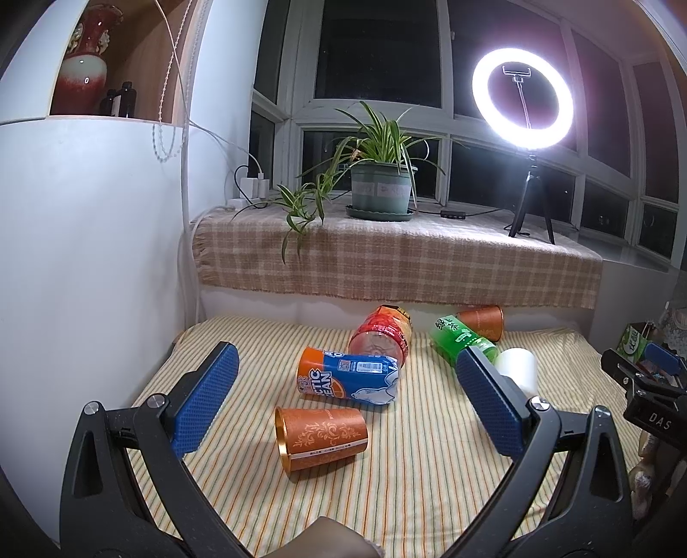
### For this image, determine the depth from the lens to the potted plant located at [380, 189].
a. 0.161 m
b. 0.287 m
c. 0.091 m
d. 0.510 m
d. 0.510 m

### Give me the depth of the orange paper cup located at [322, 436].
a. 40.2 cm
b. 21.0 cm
b. 21.0 cm

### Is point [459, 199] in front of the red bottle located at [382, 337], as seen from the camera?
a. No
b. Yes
a. No

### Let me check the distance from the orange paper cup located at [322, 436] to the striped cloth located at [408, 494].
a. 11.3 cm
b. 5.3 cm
a. 11.3 cm

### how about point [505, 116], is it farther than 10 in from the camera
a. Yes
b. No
a. Yes

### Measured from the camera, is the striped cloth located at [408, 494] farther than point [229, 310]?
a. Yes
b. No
b. No

